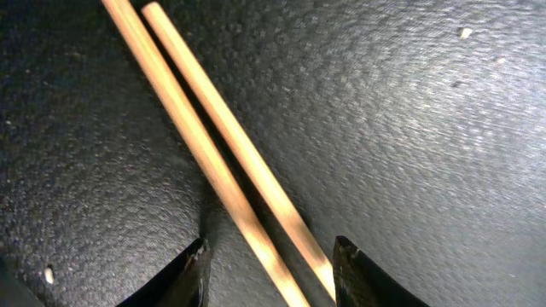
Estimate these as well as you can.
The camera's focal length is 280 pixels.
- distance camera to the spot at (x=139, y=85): 7.9 cm
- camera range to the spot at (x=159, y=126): 8.4 cm
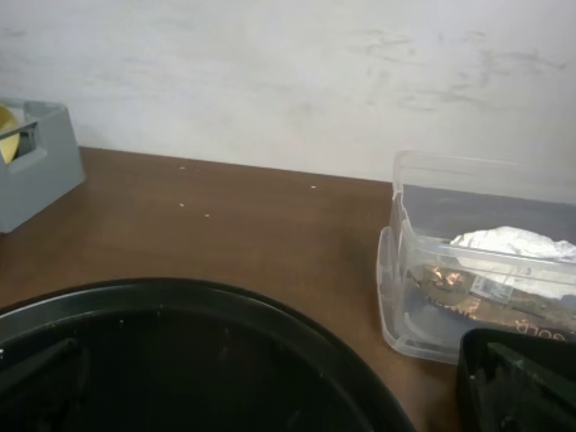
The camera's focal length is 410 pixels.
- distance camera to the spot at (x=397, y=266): 31.3 cm
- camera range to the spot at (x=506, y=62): 51.9 cm
